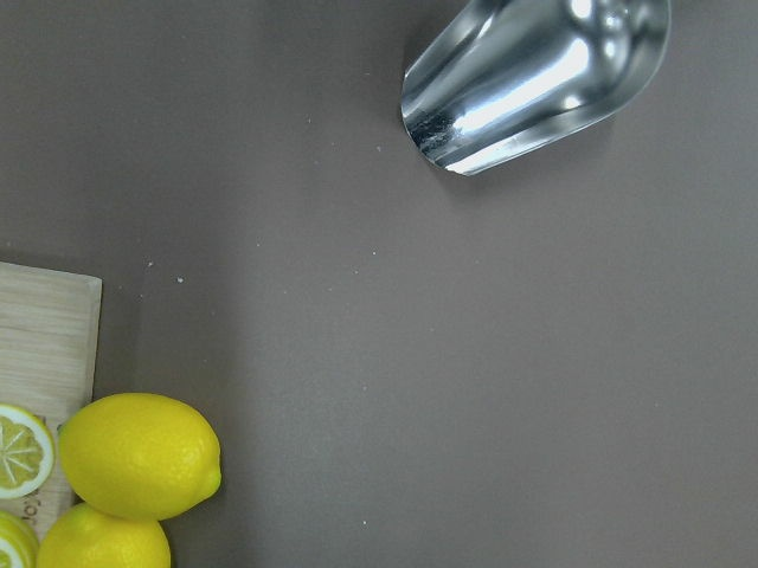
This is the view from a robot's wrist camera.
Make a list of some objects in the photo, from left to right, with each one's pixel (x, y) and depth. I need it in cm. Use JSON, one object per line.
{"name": "lemon slice", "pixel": [13, 528], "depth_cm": 32.2}
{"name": "lemon slice", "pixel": [26, 445], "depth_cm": 32.1}
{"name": "wooden cutting board", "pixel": [50, 318], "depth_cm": 31.7}
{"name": "yellow lemon", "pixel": [84, 536], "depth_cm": 29.9}
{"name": "yellow lemon", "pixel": [135, 456], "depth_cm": 29.2}
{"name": "metal scoop", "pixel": [505, 81], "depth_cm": 31.0}

